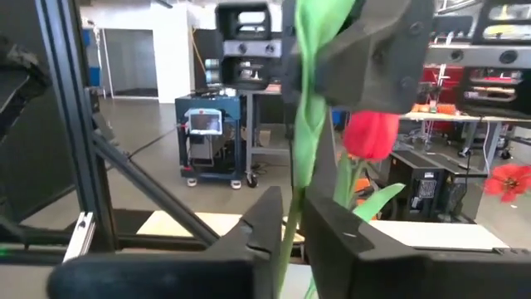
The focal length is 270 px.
What distance is the stem at <295, 207> from the camera at? A rough figure will do.
10 centimetres
